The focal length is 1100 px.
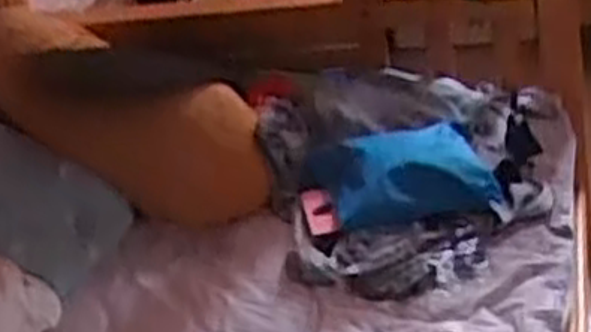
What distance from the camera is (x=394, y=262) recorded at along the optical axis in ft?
5.701

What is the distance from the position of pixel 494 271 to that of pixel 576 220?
183mm

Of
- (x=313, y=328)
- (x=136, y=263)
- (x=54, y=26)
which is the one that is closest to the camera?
(x=313, y=328)

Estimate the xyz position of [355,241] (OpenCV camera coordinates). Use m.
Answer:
(0.096, 0.120, 1.762)

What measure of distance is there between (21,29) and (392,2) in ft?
2.336

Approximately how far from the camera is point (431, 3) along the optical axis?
6.879 ft

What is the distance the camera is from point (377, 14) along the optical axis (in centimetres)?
220.6

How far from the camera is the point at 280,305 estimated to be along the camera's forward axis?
174.2cm

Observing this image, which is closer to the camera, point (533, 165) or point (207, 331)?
point (207, 331)

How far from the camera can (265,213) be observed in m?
1.950

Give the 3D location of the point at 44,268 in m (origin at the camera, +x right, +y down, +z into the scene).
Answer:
(-0.423, 0.172, 1.855)

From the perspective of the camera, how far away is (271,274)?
180.3cm

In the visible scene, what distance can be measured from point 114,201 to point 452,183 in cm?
61.1

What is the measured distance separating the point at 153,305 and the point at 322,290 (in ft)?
0.873

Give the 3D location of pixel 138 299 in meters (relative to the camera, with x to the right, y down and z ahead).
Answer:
(-0.249, 0.212, 1.751)

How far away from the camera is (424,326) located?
164.9cm

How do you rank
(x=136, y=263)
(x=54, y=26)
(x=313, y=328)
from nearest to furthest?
(x=313, y=328) → (x=136, y=263) → (x=54, y=26)

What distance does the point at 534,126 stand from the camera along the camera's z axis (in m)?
1.998

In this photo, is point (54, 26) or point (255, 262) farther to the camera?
point (54, 26)

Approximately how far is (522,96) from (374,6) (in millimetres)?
337

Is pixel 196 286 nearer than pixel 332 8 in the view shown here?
Yes

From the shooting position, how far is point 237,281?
1811mm

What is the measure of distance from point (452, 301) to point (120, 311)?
0.522m
